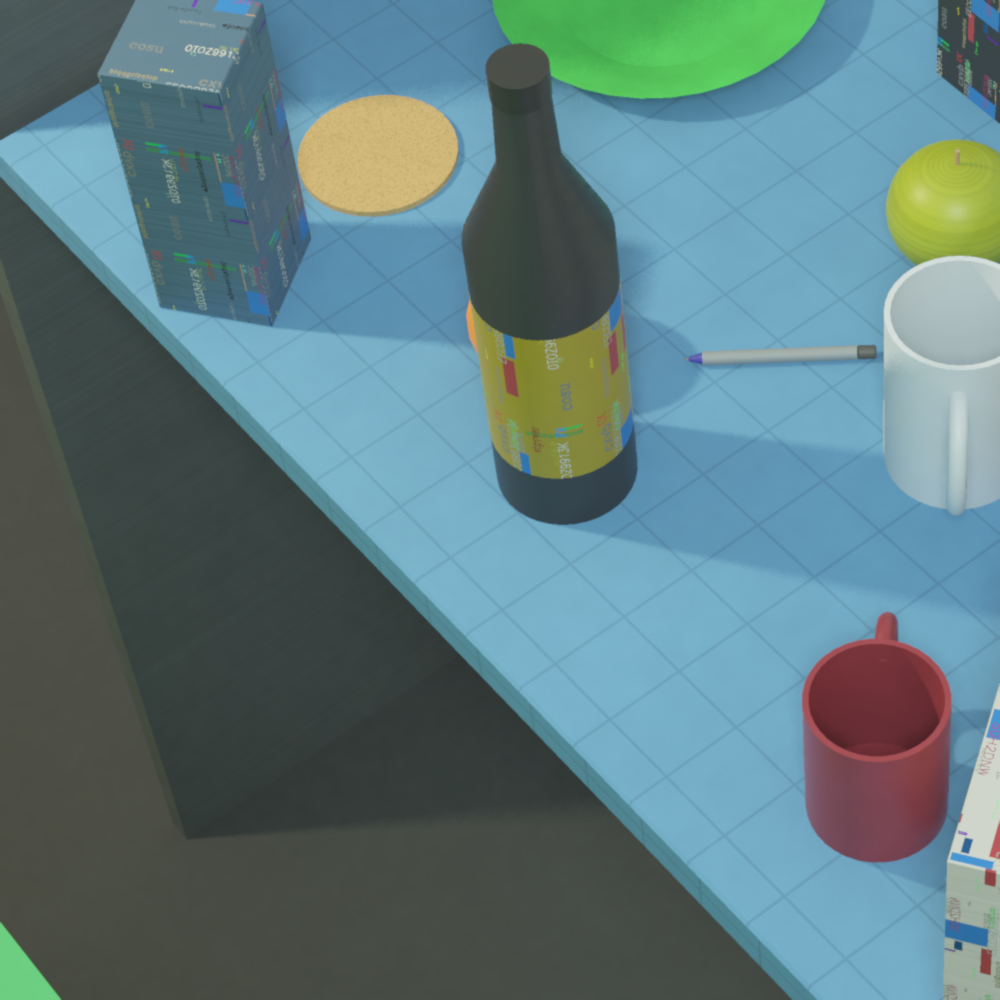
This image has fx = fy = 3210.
Query: The bottle seen at (547, 311) or the surface at (59, 686), which one's closer? Tell me briefly.
Result: Going with the bottle seen at (547, 311).
Query: From where this photo was taken, how far away is the coaster seen at (378, 155)? Tell me briefly.
Result: Estimated at 1.87 m.
Query: Can you tell how far the pen seen at (784, 355) is from the camera? Tell me briefly.
Result: I'd say 1.75 m.
